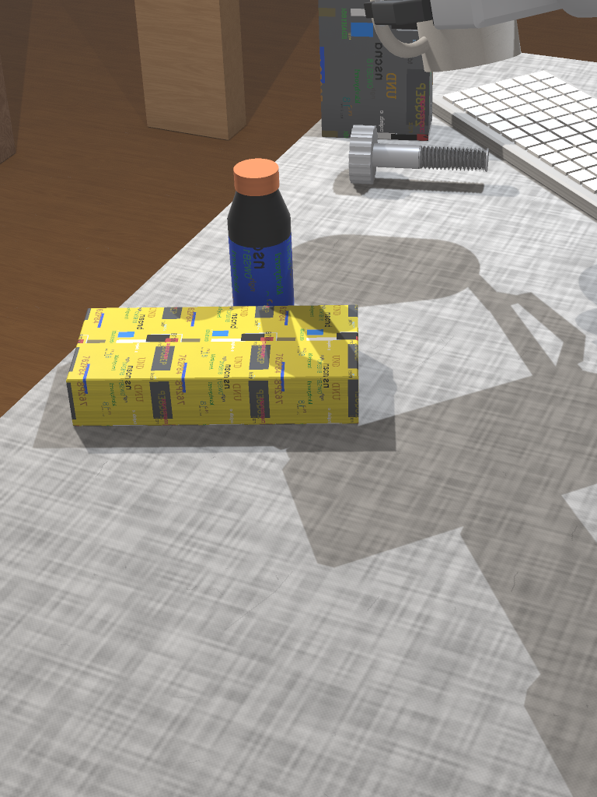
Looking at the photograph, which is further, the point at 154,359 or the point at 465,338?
the point at 465,338

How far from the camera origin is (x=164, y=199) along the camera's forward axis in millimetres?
2656

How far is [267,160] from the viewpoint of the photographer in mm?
937

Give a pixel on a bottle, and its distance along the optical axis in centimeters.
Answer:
[260,237], 93.3 centimeters

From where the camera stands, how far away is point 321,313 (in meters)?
0.932

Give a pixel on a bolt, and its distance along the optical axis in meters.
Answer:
(403, 156), 1.146 meters

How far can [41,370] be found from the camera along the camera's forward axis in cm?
218.4

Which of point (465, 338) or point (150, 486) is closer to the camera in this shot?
point (150, 486)

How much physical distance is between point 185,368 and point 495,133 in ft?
1.500

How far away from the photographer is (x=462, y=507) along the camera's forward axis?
817 millimetres

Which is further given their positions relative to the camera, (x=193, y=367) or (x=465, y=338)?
(x=465, y=338)

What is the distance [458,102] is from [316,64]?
1993 mm

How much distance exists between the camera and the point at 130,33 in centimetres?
339.5

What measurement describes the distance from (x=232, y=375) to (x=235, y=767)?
28.2 cm

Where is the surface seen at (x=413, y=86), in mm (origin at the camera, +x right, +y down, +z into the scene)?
(99, -269, 1207)

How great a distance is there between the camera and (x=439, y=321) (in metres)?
0.988

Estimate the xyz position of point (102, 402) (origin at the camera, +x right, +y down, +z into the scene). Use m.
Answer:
(-0.124, 0.003, 0.886)

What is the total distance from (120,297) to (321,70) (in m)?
1.196

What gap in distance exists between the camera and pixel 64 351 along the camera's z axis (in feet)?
7.310
